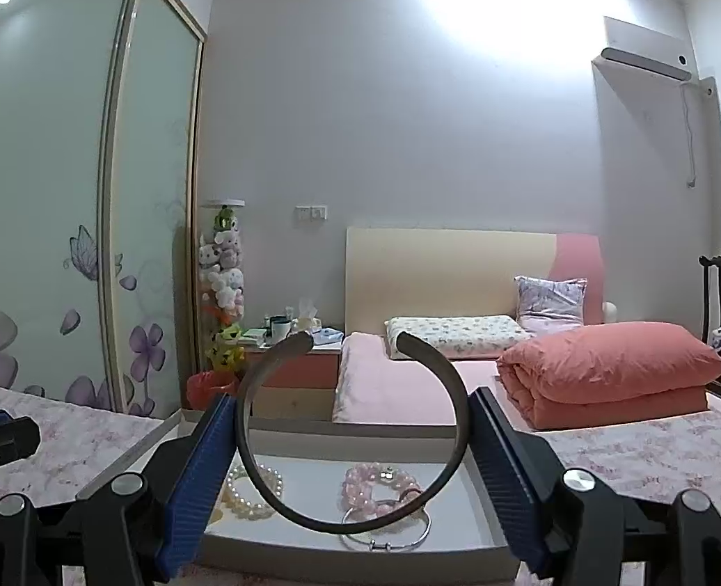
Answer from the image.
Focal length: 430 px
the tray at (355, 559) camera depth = 23.2 centimeters
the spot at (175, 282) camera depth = 214.2 centimeters
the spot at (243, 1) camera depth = 219.5 centimeters
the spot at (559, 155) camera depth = 224.9 centimeters
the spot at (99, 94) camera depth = 132.3 centimeters
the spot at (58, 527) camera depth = 6.0 centimeters
